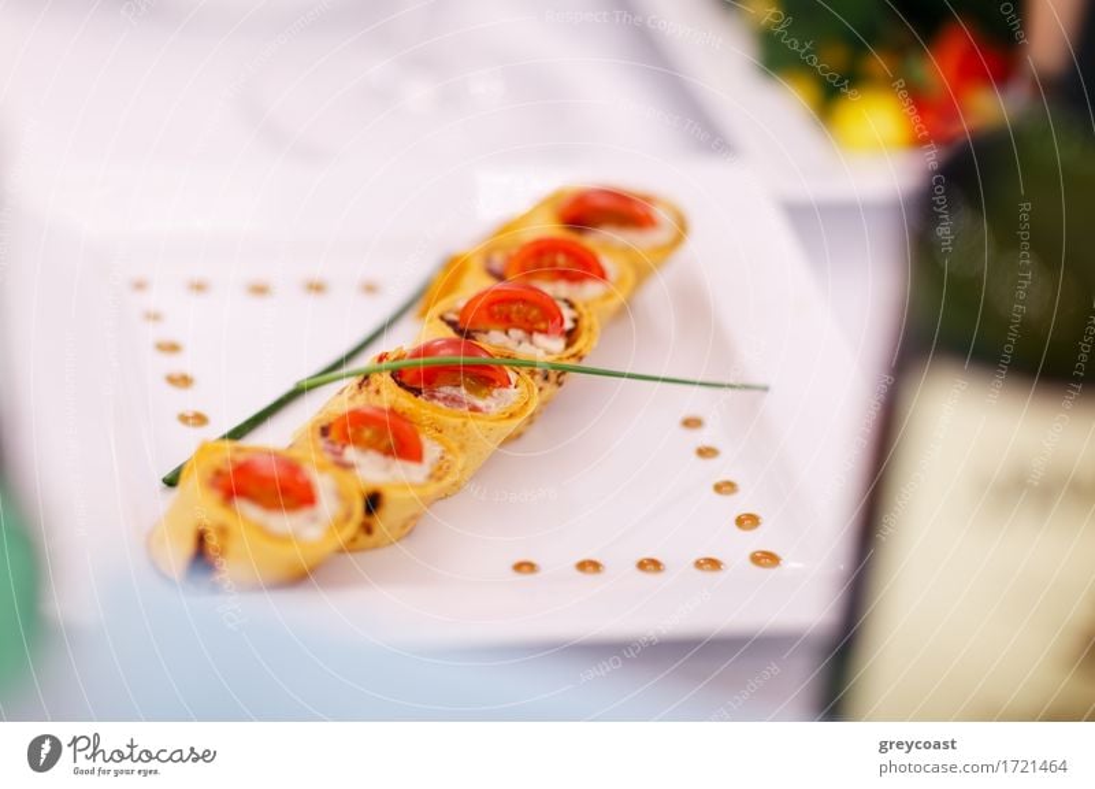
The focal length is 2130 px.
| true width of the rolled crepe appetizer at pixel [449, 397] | 3.8 cm. |
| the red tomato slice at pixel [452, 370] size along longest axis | 2.9 cm. |
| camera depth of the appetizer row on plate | 55.1 cm. |
